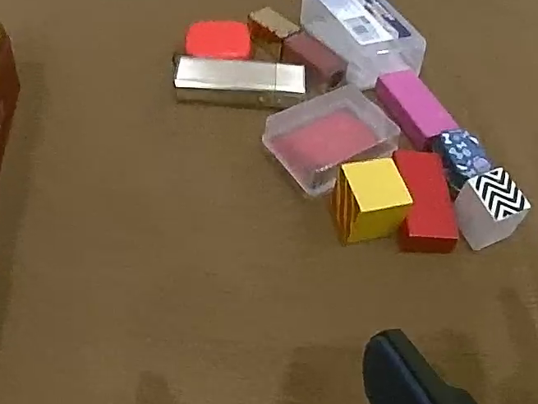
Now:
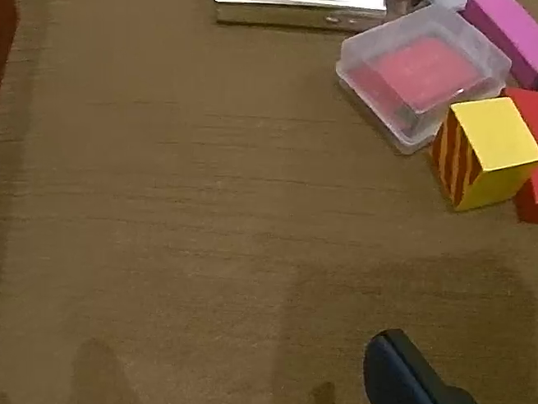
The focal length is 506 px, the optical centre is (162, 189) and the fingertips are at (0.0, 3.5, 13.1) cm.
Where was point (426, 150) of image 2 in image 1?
[326, 198]
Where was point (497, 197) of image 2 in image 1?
[381, 233]
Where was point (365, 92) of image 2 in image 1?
[281, 155]
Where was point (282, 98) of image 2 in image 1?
[221, 160]
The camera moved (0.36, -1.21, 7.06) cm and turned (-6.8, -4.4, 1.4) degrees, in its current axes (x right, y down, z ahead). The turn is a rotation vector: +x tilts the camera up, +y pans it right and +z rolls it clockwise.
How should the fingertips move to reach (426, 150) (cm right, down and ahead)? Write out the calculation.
Same point in image 1: (326, 198)
Lens distortion: too large to triangulate
Depth by eye ≈ 18.5 cm
Right of the camera ≈ 10.7 cm
Down from the camera ≈ -1.6 cm
From the fingertips = (right, down, depth) − fingertips = (10.7, -1.6, 18.5) − (0.0, 3.5, 13.1) = (10.7, -5.1, 5.4) cm
Between the fingers? no
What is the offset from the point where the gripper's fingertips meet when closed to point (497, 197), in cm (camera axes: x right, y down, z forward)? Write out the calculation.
Same point in image 1: (381, 233)
Lens distortion: too large to triangulate
Depth by eye ≈ 16.4 cm
Right of the camera ≈ 12.9 cm
Down from the camera ≈ 0.3 cm
From the fingertips = (right, down, depth) − fingertips = (12.9, 0.3, 16.4) − (0.0, 3.5, 13.1) = (12.9, -3.2, 3.3) cm
Between the fingers? no
